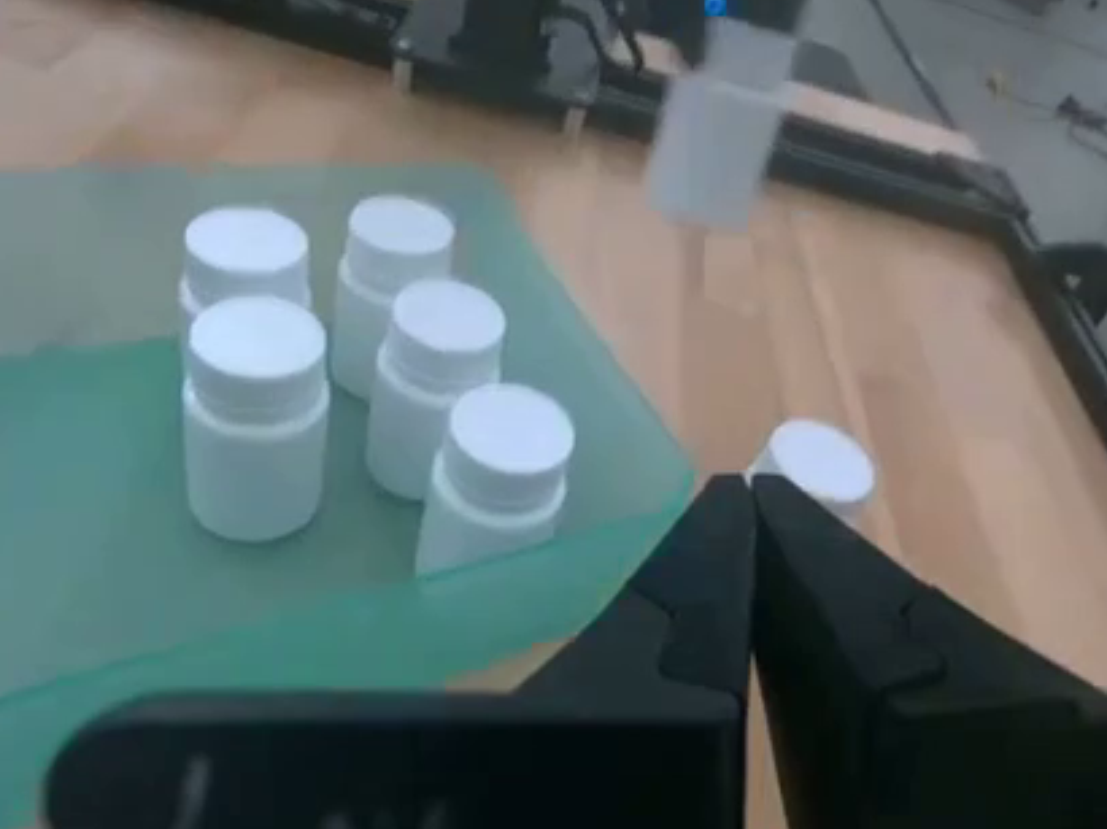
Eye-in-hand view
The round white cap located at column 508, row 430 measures 3.4cm across.
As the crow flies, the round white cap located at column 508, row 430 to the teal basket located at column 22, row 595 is 14.4cm.
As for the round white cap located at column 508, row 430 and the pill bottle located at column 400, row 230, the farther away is the pill bottle.
